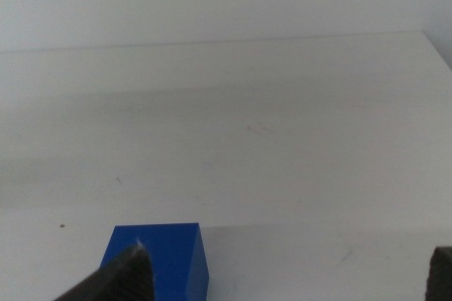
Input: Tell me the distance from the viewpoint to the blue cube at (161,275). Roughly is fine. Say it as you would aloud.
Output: ten inches
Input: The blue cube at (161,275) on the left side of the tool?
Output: yes
